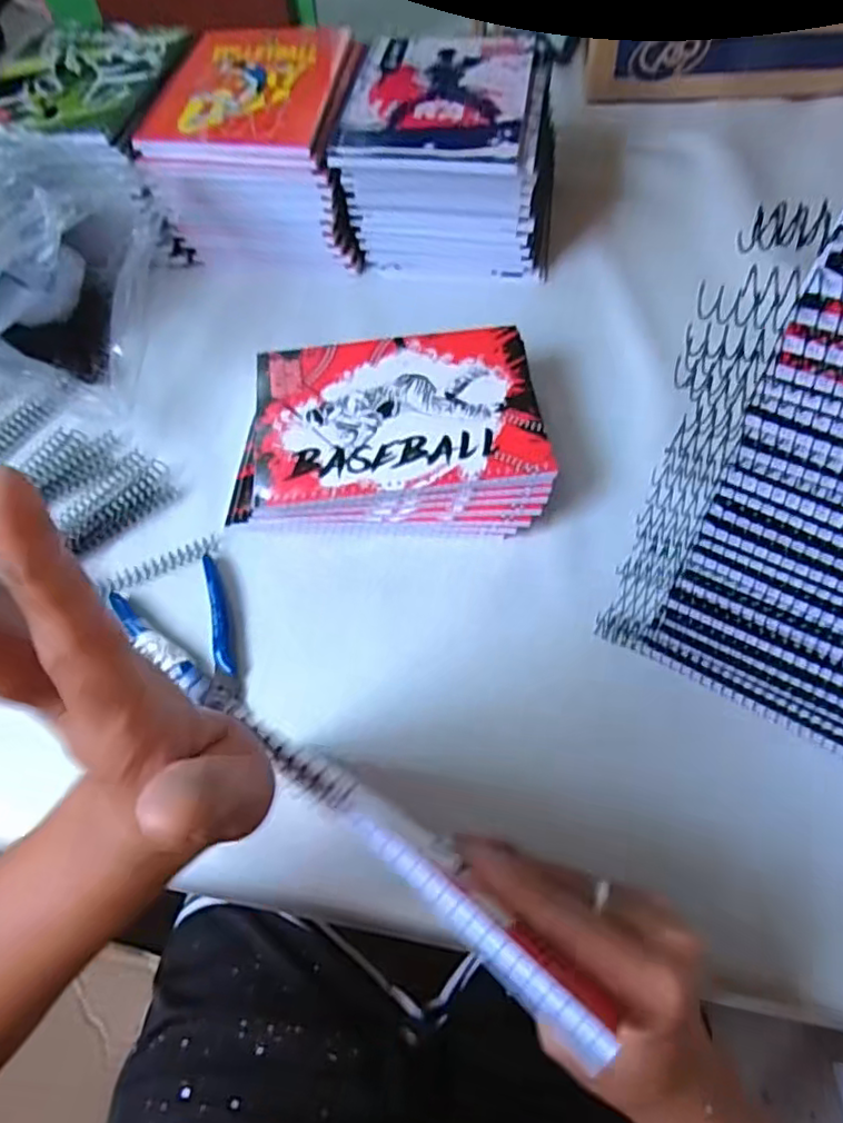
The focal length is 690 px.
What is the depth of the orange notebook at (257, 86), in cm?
60.1
